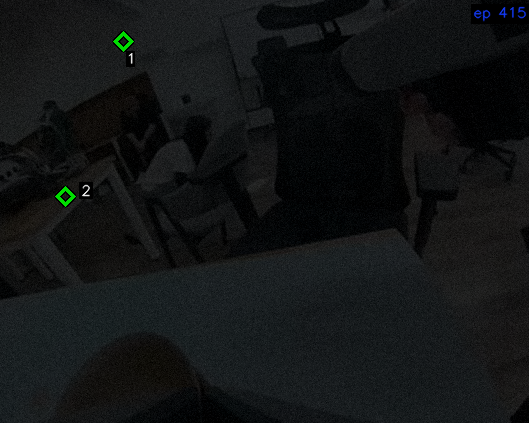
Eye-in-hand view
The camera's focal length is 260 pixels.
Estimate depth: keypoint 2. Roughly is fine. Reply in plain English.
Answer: Looks like 0.93 m.
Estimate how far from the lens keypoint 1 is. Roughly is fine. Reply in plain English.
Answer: I'd say 3.15 m.
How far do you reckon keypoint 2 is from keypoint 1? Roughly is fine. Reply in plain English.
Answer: 3.45 m or so.
